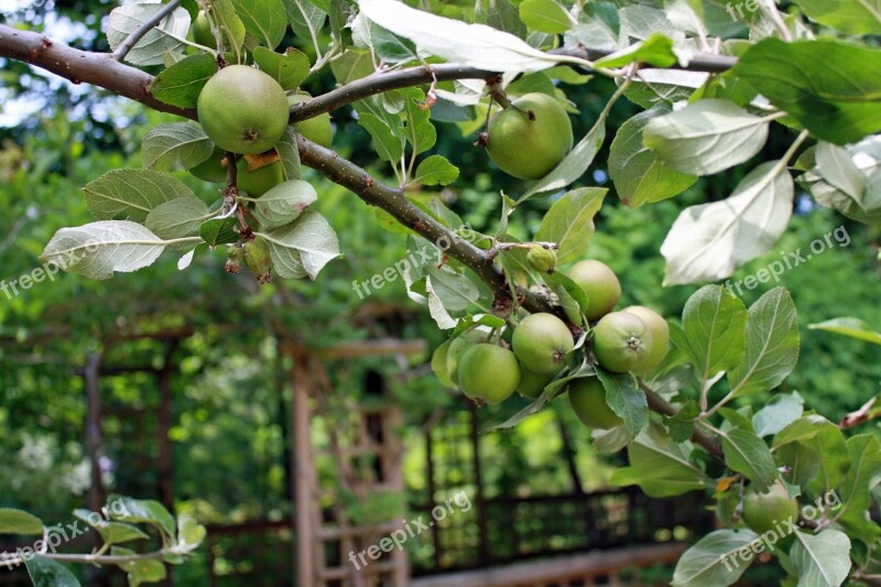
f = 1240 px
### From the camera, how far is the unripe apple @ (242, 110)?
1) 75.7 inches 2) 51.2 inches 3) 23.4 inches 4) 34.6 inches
3

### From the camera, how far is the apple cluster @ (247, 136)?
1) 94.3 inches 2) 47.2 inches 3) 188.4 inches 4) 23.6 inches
4

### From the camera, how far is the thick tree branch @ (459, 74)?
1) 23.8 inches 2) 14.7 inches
1

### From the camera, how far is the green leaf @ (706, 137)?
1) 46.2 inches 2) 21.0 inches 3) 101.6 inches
2

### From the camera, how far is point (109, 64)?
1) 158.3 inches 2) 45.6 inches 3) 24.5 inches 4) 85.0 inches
3

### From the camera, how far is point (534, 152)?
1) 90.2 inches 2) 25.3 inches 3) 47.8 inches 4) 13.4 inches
2

